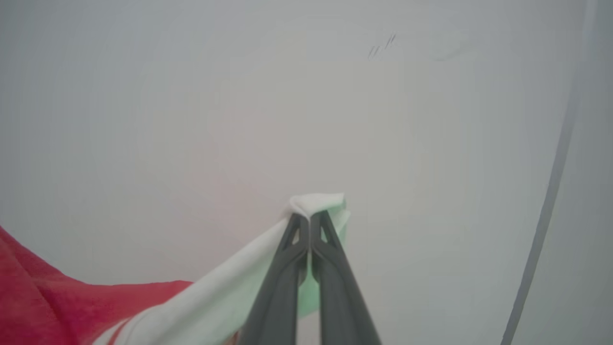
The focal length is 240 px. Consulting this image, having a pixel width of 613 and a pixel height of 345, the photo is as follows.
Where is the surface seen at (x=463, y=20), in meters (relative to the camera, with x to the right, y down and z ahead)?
(0.252, -0.242, 0.368)

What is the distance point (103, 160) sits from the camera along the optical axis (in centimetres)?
40.7

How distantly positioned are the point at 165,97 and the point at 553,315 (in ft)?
2.538

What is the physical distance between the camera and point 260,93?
1.275 feet

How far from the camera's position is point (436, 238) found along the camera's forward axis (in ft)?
1.193

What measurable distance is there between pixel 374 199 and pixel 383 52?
0.770 feet

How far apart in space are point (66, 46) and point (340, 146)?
0.539 metres

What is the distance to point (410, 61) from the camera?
14.72 inches

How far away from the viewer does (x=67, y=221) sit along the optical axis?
413 millimetres

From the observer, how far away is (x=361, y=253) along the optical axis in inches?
14.51

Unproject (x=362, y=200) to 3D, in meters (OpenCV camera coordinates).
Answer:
(0.089, 0.045, 0.376)

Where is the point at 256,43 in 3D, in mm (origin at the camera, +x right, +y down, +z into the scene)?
(-81, -213, 391)

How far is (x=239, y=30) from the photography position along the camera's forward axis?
394mm

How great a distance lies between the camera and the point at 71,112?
41.3 centimetres

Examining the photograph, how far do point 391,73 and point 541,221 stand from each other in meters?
0.345

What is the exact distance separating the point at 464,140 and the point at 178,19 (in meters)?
0.515

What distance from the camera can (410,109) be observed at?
37.3cm

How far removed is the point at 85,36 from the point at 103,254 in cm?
39.7
